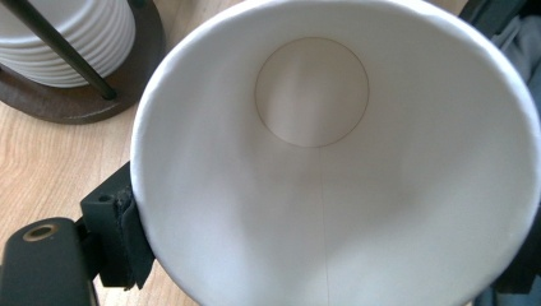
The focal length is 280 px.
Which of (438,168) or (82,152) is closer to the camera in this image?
(438,168)

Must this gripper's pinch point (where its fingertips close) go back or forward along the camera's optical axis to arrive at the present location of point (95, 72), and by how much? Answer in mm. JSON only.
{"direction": "forward", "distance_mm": 25}

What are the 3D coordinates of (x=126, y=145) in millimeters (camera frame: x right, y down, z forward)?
(-89, -4, 171)

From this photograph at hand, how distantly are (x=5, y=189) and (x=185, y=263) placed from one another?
16.3 cm

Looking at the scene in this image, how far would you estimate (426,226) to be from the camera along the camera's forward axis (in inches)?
2.60

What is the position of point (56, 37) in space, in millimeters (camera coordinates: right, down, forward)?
(-82, -45, 106)

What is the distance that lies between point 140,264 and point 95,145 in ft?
0.460

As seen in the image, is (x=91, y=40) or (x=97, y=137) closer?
(x=91, y=40)

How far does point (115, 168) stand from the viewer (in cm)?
16.7

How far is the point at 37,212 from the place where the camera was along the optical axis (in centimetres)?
15.7

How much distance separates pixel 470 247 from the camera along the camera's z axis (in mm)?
56

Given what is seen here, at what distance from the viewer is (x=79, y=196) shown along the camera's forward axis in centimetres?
16.1

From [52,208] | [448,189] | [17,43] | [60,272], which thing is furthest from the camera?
[52,208]

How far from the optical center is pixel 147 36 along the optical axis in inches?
6.88

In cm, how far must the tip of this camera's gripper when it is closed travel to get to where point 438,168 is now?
5.5

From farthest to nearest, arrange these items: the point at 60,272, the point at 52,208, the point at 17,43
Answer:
the point at 52,208 > the point at 17,43 > the point at 60,272

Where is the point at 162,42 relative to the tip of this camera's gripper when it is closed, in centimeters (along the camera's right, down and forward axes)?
(-8.0, -7.4, 6.7)

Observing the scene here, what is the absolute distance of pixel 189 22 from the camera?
0.193 meters

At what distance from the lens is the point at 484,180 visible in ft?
0.179

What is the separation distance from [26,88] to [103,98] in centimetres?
4.3

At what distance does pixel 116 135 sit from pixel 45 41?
7.4 cm

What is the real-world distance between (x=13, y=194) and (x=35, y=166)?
0.018 meters

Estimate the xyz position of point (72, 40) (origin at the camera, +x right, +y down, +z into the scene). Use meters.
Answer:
(-0.093, -0.053, 0.128)

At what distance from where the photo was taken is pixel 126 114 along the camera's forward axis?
0.174m

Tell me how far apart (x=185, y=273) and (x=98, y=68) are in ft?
0.466

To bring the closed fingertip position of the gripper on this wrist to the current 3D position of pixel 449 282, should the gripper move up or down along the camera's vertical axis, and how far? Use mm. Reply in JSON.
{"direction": "down", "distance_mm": 25}

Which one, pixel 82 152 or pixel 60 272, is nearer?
pixel 60 272
